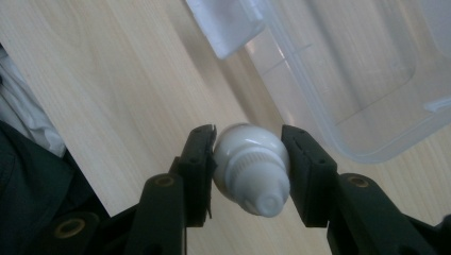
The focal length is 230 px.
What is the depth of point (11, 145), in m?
0.29
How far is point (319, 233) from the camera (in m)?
0.27
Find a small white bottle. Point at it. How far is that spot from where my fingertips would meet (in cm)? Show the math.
Where the fingertips would meet: at (243, 140), depth ≈ 11.2 cm
Small white bottle: at (251, 154), depth ≈ 8.1 cm
Forward = object depth - fingertip depth = 8.1 - 11.2 = -3.1 cm
Right of the fingertips ≈ 0.0 cm
Down from the fingertips ≈ 0.3 cm
Straight-line distance = √(forward² + right² + down²) = √((-3.1)² + 0.0² + 0.3²) = 3.1 cm
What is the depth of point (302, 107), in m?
0.26
